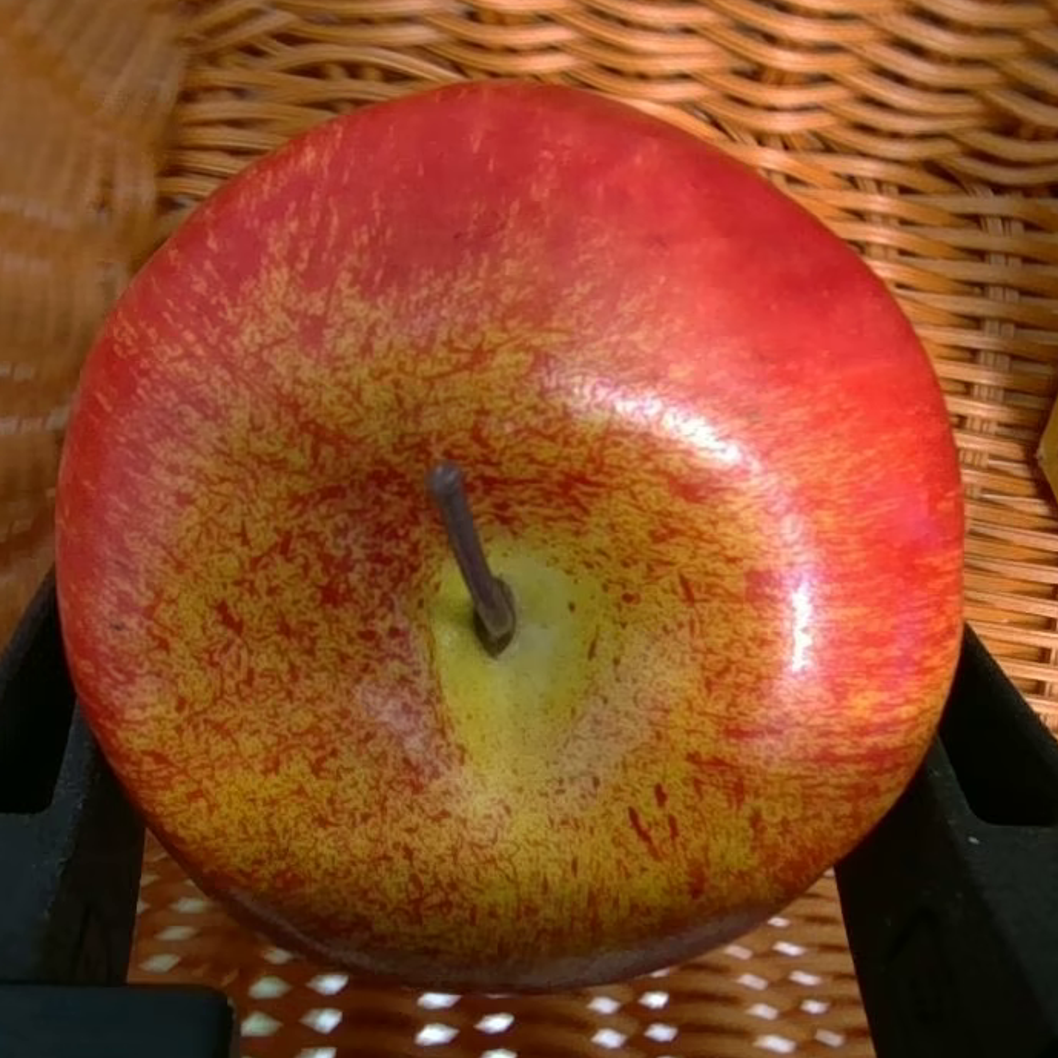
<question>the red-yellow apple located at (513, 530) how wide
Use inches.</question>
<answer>2.6 inches</answer>
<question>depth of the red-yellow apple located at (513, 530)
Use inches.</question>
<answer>2.7 inches</answer>
